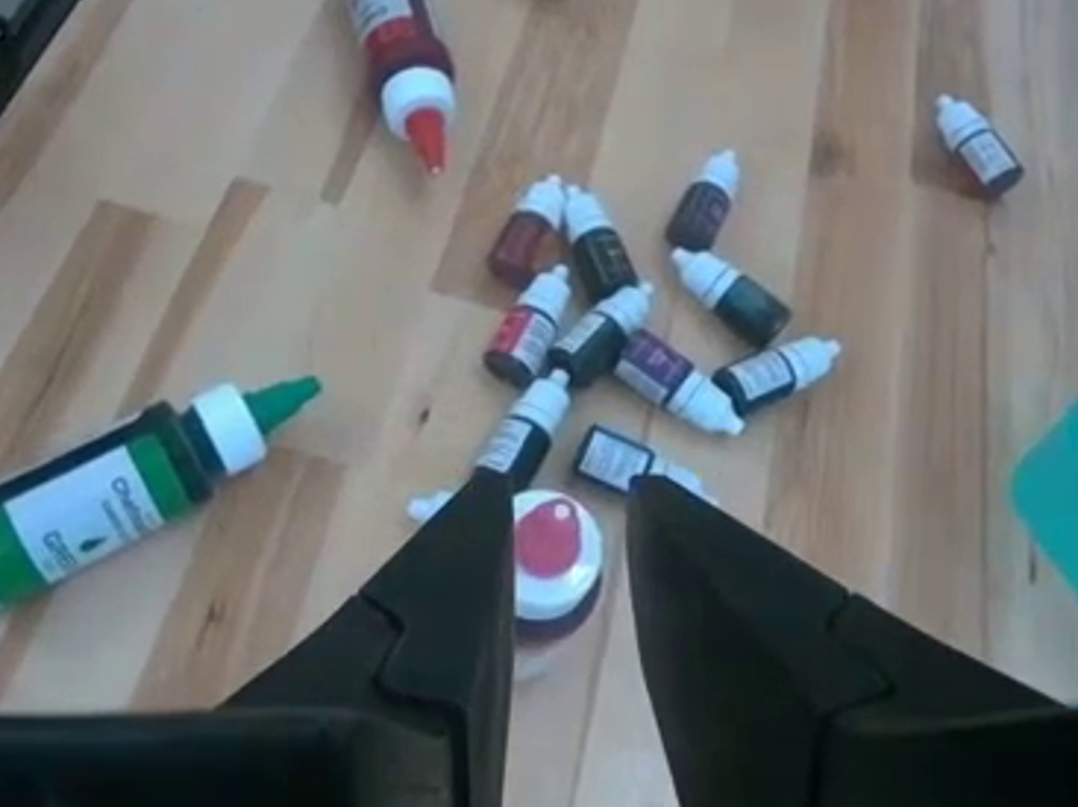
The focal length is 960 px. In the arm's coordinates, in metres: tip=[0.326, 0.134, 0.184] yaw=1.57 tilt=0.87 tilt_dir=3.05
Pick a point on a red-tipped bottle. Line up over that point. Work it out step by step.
Red-tipped bottle: at (547, 544)
Spot straight below the gripper: (446, 732)
Gap right in the picture ≈ 0.015 m
Gap up in the picture ≈ 0.027 m
Picture right, in the arm's axes = (cos(yaw), sin(yaw)) = (cos(1.57), sin(1.57)) = (0.001, 1.000)
Picture up, in the arm's axes = (-sin(yaw), cos(yaw)) = (-1.000, 0.001)
Move = gap right × picture right + gap up × picture up = 0.015 × (0.001, 1.000) + 0.027 × (-1.000, 0.001) = (-0.027, 0.015) m
Target = tip + move = (0.326, 0.134) + (-0.027, 0.015) = (0.299, 0.149) m
Length of the move = √((-0.027)² + 0.015²) = 0.031 m
Lined up before the move (within 0.02 m)? 0.031 ≥ 0.02, so no
